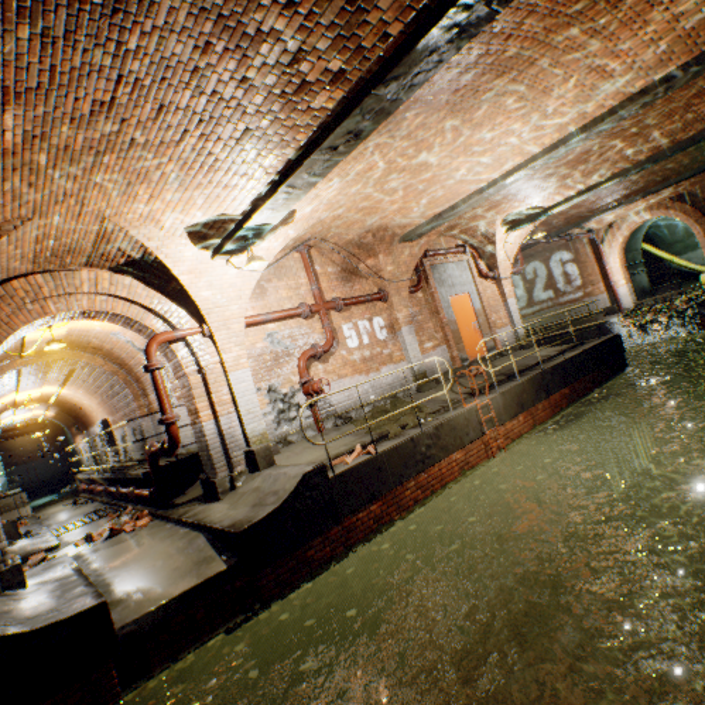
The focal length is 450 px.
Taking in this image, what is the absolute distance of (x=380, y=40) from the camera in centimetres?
419

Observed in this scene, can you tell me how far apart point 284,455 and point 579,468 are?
8159mm

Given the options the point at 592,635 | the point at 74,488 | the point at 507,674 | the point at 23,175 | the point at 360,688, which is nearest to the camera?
the point at 23,175

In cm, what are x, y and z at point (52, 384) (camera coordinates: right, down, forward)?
(-1187, 126, 1834)

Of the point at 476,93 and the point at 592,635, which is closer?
the point at 476,93

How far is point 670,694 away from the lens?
755 cm

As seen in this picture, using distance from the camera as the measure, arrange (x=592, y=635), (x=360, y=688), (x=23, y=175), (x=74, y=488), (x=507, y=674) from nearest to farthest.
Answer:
(x=23, y=175)
(x=360, y=688)
(x=507, y=674)
(x=592, y=635)
(x=74, y=488)

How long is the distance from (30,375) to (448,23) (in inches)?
637

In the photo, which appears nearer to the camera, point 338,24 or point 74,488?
point 338,24

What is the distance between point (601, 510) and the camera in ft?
40.4

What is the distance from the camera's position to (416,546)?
833 cm

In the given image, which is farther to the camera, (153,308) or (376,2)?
(153,308)

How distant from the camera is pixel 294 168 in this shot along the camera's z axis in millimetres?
5918

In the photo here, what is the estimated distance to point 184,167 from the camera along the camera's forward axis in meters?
5.75

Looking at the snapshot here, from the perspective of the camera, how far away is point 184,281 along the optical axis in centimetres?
831

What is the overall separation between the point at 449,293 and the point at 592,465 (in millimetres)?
6369

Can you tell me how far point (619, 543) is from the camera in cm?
1138

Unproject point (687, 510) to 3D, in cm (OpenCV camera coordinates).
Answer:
(929, 437, 1236)

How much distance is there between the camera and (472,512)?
9374 millimetres

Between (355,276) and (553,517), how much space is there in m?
7.77

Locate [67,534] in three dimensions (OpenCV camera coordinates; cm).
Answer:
(-710, 453, 1159)

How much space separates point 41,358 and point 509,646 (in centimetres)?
1365

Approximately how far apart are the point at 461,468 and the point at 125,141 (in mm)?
8075
